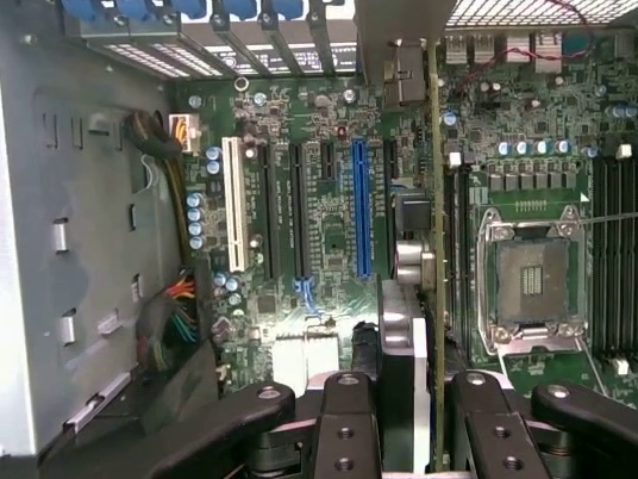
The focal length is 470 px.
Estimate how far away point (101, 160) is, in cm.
22.2
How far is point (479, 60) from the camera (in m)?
0.30
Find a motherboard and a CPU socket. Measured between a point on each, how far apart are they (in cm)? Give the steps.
Motherboard: at (311, 175), depth: about 31.0 cm
CPU socket: at (530, 261), depth: about 32.1 cm
Gap in the image plane: about 16.0 cm
Depth gap = 32.1 - 31.0 = 1.1 cm
Distance = sqrt(gap in the image plane^2 + depth gap^2) = sqrt(16.0^2 + 1.1^2) = 16.0 cm
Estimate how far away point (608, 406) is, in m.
0.09
